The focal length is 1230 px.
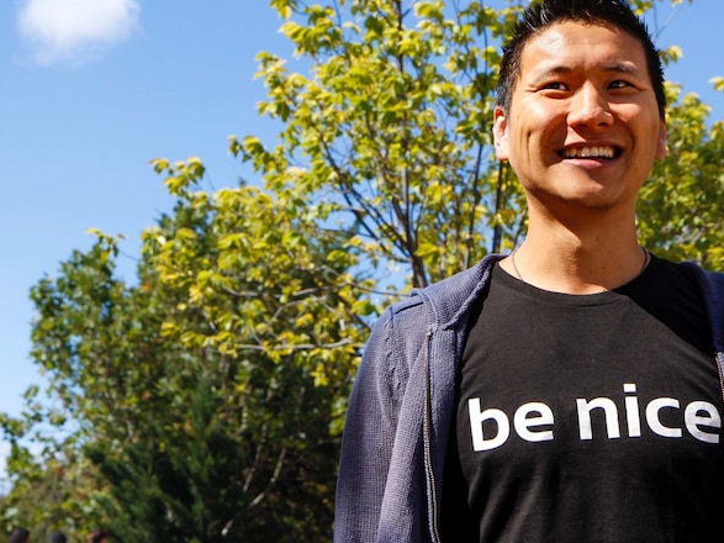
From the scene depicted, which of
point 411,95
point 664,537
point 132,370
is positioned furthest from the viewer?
point 132,370

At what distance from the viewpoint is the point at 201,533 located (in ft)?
78.9

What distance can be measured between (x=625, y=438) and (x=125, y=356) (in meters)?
23.8

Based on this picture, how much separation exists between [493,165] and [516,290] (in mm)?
13040

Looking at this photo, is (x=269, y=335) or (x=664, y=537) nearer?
(x=664, y=537)

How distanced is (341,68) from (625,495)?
1193 centimetres

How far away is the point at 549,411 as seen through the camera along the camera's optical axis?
2.15 metres

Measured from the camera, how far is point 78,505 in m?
26.7

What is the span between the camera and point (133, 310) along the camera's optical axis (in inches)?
1003

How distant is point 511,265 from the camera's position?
7.96 feet

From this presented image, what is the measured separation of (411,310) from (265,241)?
11843 mm

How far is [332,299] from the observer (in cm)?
1605

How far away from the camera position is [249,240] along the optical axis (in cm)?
1470

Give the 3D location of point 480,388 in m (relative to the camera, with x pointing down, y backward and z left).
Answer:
(0.21, -2.23, -0.21)

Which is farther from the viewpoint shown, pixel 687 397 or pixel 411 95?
pixel 411 95

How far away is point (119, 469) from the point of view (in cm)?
2425

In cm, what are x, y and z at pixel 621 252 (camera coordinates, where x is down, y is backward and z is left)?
(-4, -234, -49)

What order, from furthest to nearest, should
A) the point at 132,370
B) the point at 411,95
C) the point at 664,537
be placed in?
the point at 132,370, the point at 411,95, the point at 664,537

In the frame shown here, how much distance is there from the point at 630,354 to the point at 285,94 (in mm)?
12126

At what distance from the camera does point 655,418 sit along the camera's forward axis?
2.13 metres

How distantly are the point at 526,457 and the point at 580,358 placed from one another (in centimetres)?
22

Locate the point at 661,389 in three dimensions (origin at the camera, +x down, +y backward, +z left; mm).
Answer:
(206, -2176, -523)

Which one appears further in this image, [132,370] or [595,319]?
[132,370]
